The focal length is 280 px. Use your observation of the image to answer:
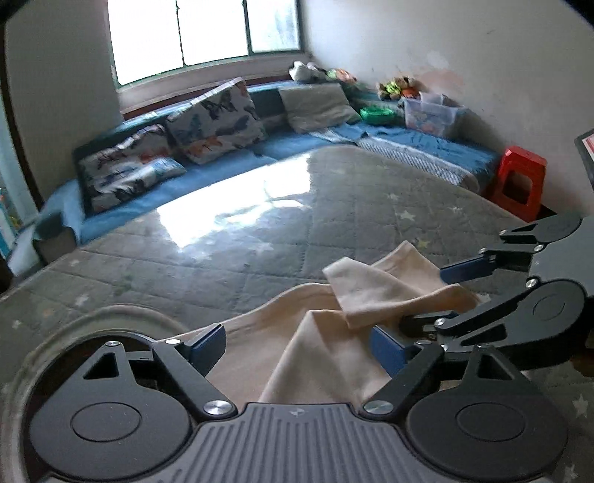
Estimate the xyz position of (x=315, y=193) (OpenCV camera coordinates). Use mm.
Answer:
(23, -103, 408)

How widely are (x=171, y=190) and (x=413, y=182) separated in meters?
1.21

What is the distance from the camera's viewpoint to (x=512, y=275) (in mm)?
248

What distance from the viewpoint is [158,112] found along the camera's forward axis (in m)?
1.53

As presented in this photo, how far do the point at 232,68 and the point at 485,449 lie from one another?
9.340 ft

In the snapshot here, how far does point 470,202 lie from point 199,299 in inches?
16.10

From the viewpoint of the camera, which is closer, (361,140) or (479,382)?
(479,382)

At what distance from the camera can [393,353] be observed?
113 mm

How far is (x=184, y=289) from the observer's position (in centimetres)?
27.4

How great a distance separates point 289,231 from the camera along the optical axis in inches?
13.33

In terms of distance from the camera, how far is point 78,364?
0.20 metres

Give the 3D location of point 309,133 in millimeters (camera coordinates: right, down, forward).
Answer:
(70, -902, 1791)

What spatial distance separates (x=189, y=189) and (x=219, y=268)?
110.3 centimetres

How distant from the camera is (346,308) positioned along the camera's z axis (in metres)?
0.20

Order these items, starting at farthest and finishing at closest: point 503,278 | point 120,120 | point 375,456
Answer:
point 120,120 → point 503,278 → point 375,456

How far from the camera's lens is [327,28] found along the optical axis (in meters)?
2.02

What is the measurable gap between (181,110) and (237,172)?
678 mm

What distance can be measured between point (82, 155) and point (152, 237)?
5.231 feet

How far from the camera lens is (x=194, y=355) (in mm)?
108

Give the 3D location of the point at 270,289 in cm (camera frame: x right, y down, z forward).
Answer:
(-2.8, 2.6, 26.7)

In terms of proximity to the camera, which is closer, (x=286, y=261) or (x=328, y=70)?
(x=286, y=261)

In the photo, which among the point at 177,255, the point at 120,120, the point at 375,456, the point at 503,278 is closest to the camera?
the point at 375,456

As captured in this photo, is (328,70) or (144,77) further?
(328,70)
